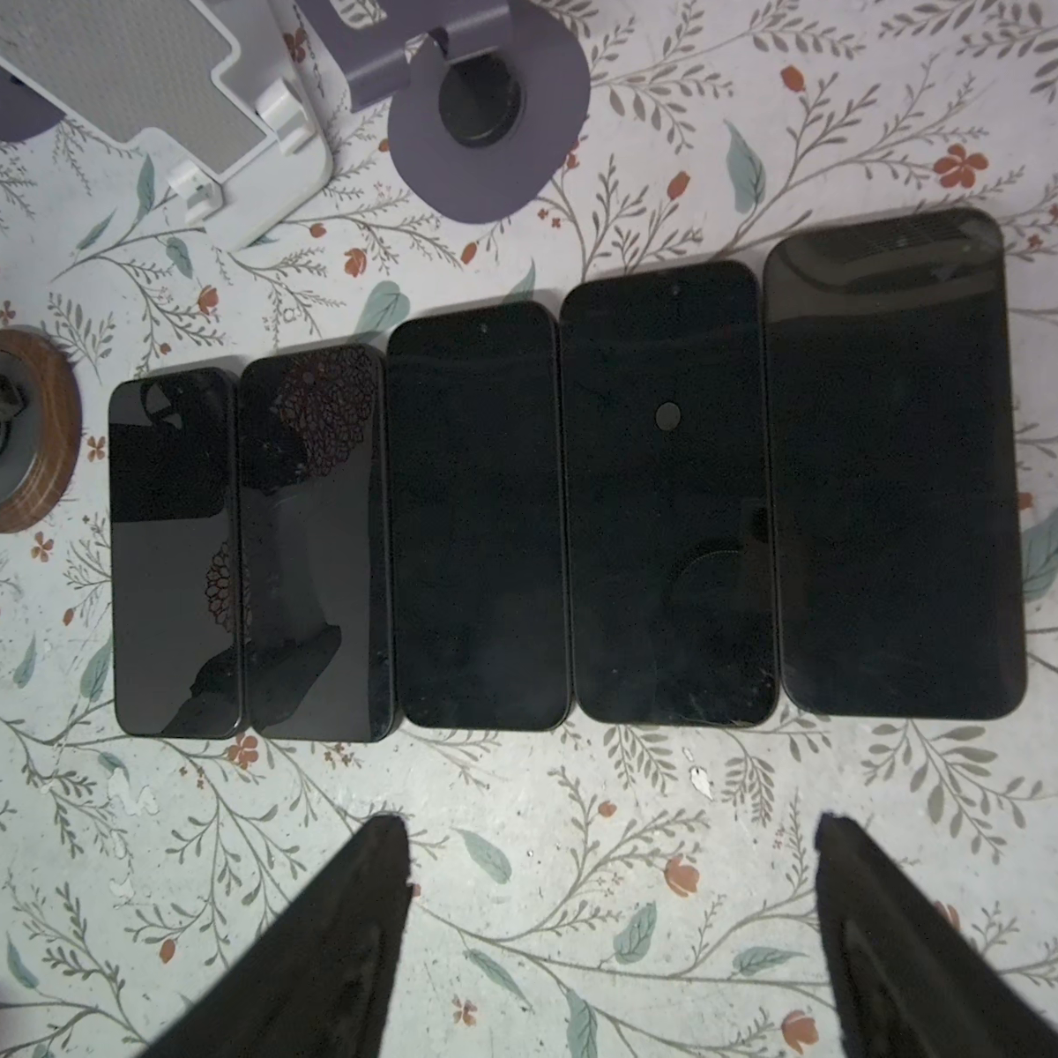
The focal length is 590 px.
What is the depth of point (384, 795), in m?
0.23
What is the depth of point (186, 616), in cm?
25.1
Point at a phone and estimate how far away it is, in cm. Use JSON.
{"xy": [885, 295], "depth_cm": 18.9}
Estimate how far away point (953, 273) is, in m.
0.18
